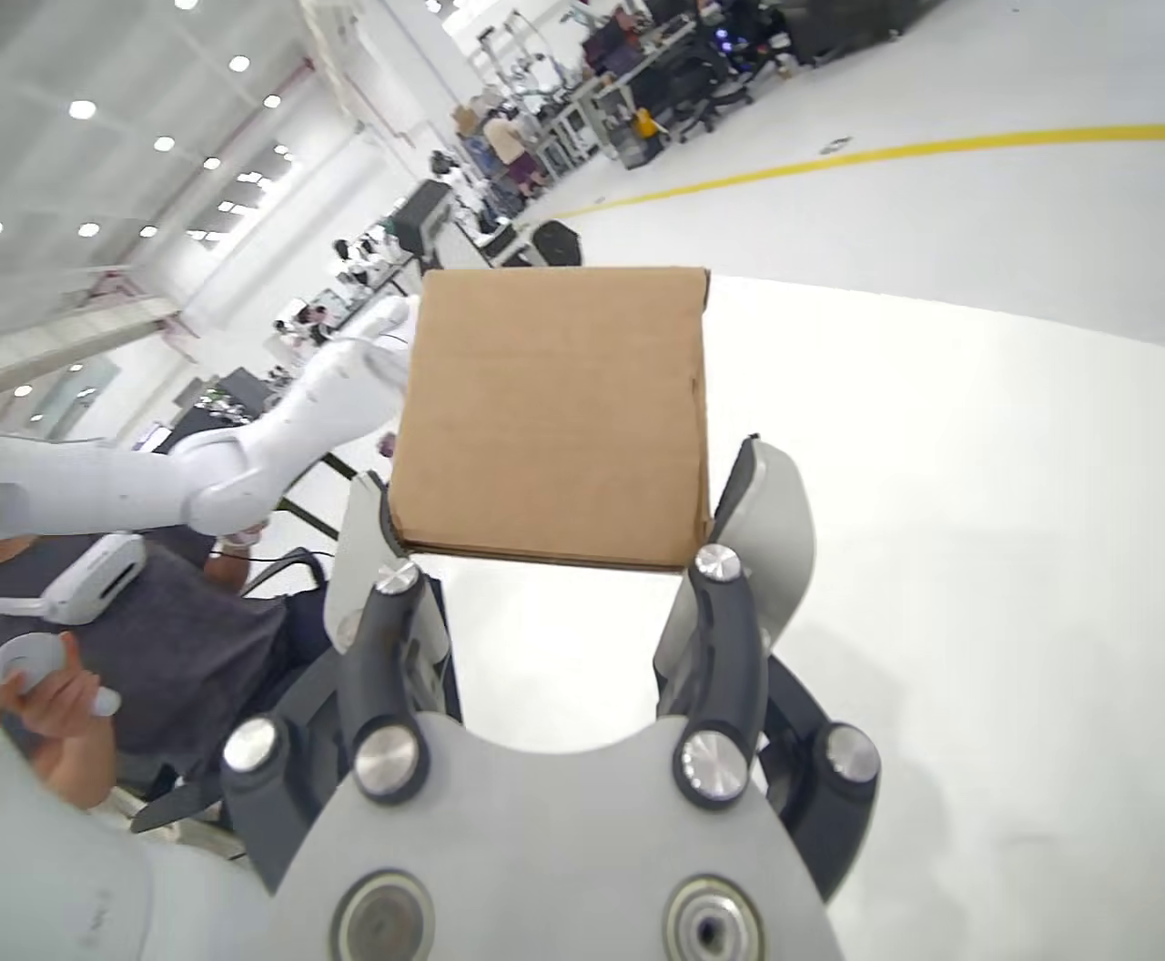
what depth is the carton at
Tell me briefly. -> That's 112 mm.
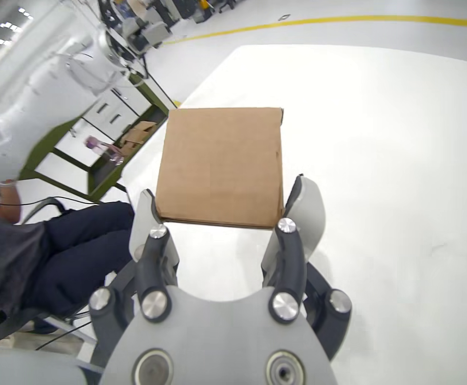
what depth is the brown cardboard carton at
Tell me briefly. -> That's 113 mm.
